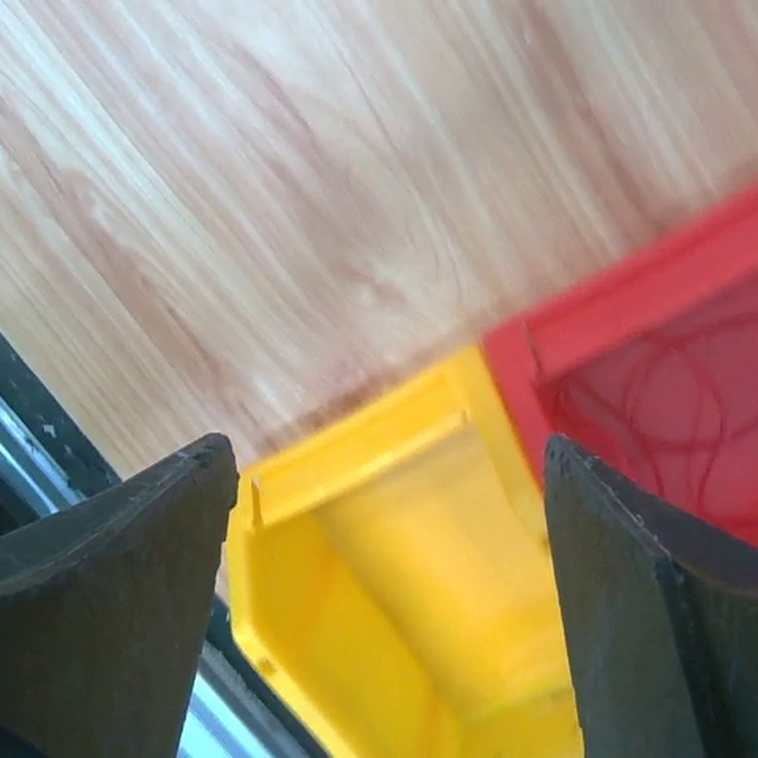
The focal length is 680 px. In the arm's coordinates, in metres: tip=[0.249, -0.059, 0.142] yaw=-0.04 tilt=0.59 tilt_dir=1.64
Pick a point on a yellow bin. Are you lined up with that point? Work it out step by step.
Yellow bin: pixel (394, 608)
Where the gripper would land: (421, 326)
Gap right in the picture ≈ -0.013 m
Gap up in the picture ≈ -0.133 m
Picture right, in the arm's axes = (cos(yaw), sin(yaw)) = (cos(-0.04), sin(-0.04)) = (0.999, -0.040)
Picture up, in the arm's axes = (-sin(yaw), cos(yaw)) = (0.040, 0.999)
Move = gap right × picture right + gap up × picture up = -0.013 × (0.999, -0.040) + (-0.133) × (0.040, 0.999) = (-0.018, -0.132) m
Goal = tip + move = (0.249, -0.059) + (-0.018, -0.132) = (0.231, -0.191) m
Distance to move = √((-0.018)² + (-0.132)²) = 0.133 m
Lined up (within 0.02 m)? 0.133 ≥ 0.02, so no
